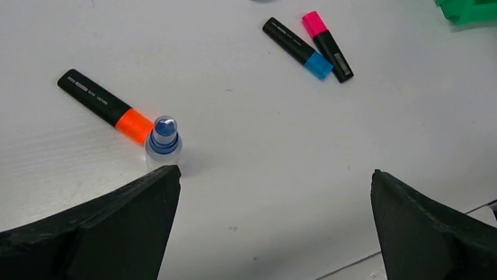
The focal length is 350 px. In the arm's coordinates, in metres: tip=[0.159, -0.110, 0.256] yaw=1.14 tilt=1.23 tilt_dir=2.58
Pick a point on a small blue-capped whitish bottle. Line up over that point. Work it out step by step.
Small blue-capped whitish bottle: at (163, 147)
Going straight down, the gripper lands at: (199, 223)
Error right in the picture ~ -0.045 m
Error up in the picture ~ 0.048 m
Picture right, in the arm's axes = (cos(yaw), sin(yaw)) = (cos(1.14), sin(1.14)) = (0.418, 0.909)
Picture up, in the arm's axes = (-sin(yaw), cos(yaw)) = (-0.909, 0.418)
Move = error right * picture right + error up * picture up = -0.045 * (0.418, 0.909) + 0.048 * (-0.909, 0.418) = (-0.062, -0.021) m
Target = tip + move = (0.159, -0.110) + (-0.062, -0.021) = (0.097, -0.131) m
Length of the move = sqrt((-0.062)**2 + (-0.021)**2) = 0.065 m
Lined up before the move (within 0.02 m)? 0.065 >= 0.02, so no
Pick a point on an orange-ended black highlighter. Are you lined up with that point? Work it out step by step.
Orange-ended black highlighter: at (117, 112)
Going straight down, the gripper lands at: (199, 223)
Error right in the picture ~ -0.094 m
Error up in the picture ~ 0.103 m
Picture right, in the arm's axes = (cos(yaw), sin(yaw)) = (cos(1.14), sin(1.14)) = (0.418, 0.909)
Picture up, in the arm's axes = (-sin(yaw), cos(yaw)) = (-0.909, 0.418)
Move = error right * picture right + error up * picture up = -0.094 * (0.418, 0.909) + 0.103 * (-0.909, 0.418) = (-0.133, -0.042) m
Target = tip + move = (0.159, -0.110) + (-0.133, -0.042) = (0.026, -0.152) m
Length of the move = sqrt((-0.133)**2 + (-0.042)**2) = 0.139 m
Lined up (within 0.02 m)? 0.139 >= 0.02, so no
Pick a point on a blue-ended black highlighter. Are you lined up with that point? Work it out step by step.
Blue-ended black highlighter: at (280, 34)
Going straight down, the gripper lands at: (199, 223)
Error right in the picture ~ 0.080 m
Error up in the picture ~ 0.238 m
Picture right, in the arm's axes = (cos(yaw), sin(yaw)) = (cos(1.14), sin(1.14)) = (0.418, 0.909)
Picture up, in the arm's axes = (-sin(yaw), cos(yaw)) = (-0.909, 0.418)
Move = error right * picture right + error up * picture up = 0.080 * (0.418, 0.909) + 0.238 * (-0.909, 0.418) = (-0.183, 0.172) m
Target = tip + move = (0.159, -0.110) + (-0.183, 0.172) = (-0.024, 0.062) m
Length of the move = sqrt((-0.183)**2 + 0.172**2) = 0.251 m
Lined up (within 0.02 m)? 0.251 >= 0.02, so no
